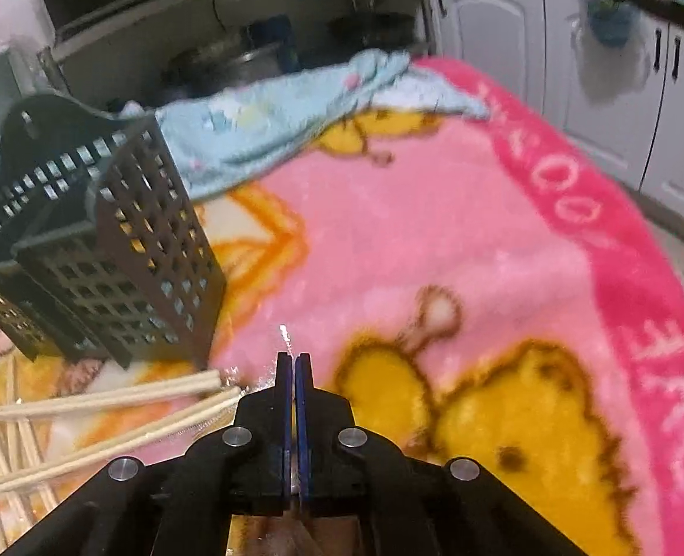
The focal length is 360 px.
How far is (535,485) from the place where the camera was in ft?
0.401

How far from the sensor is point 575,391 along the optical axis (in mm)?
146

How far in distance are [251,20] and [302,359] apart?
4.182 ft

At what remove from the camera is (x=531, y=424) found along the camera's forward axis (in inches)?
5.59

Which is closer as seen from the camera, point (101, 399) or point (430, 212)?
point (101, 399)

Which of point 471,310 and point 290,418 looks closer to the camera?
point 290,418

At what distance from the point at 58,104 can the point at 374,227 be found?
211 mm

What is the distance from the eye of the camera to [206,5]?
84.8 centimetres

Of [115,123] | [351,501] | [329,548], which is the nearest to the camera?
[351,501]

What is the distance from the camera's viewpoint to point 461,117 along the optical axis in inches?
13.02

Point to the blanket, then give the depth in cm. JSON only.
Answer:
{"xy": [413, 255], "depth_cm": 21.8}

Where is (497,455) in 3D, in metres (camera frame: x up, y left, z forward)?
(-0.077, -0.072, 0.136)

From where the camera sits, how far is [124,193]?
0.411 ft

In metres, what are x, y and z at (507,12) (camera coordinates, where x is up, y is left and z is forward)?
(0.830, -0.566, 0.829)

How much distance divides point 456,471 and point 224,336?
0.525 ft

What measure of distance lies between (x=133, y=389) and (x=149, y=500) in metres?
0.139

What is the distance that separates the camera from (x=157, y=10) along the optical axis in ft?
1.644

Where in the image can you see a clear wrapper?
(284, 334)

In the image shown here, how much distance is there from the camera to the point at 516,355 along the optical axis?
0.166m
